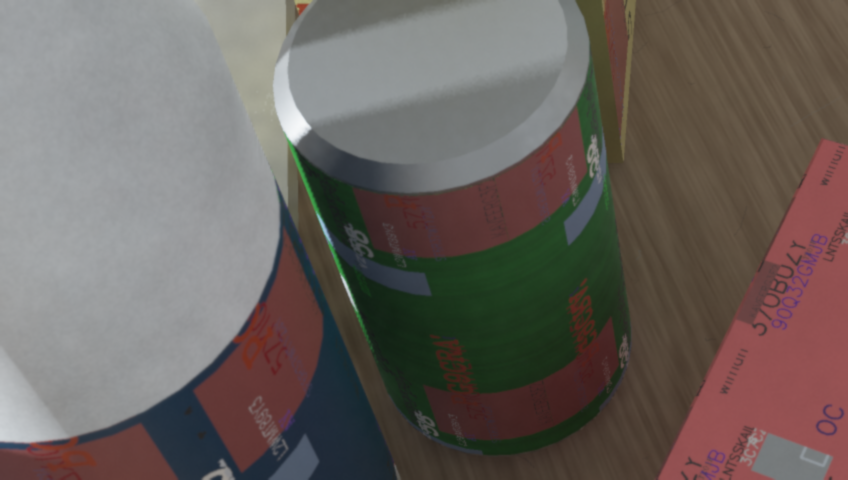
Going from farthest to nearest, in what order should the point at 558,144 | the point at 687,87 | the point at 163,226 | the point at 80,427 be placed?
the point at 687,87, the point at 558,144, the point at 80,427, the point at 163,226

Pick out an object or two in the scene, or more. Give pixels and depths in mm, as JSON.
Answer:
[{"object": "can", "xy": [465, 208], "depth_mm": 337}]

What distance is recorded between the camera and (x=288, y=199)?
47.1 centimetres

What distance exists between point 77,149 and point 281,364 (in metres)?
0.072

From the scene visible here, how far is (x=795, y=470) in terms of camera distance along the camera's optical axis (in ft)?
1.080

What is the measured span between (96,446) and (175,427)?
0.013 meters

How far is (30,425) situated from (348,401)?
8.1 centimetres

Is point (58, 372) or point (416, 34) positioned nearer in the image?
point (58, 372)

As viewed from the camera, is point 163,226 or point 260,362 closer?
point 163,226

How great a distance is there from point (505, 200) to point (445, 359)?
6.0 centimetres

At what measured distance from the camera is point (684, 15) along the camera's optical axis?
1.636 ft

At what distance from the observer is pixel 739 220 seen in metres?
0.456

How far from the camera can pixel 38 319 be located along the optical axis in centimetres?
24.9

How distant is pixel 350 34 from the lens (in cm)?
35.2

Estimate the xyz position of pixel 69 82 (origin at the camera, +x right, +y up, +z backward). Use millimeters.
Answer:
(-50, 22, -238)

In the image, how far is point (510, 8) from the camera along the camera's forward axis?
349mm

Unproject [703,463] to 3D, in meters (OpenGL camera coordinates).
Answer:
(0.055, -0.044, -0.333)

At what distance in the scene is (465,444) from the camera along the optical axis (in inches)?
16.59
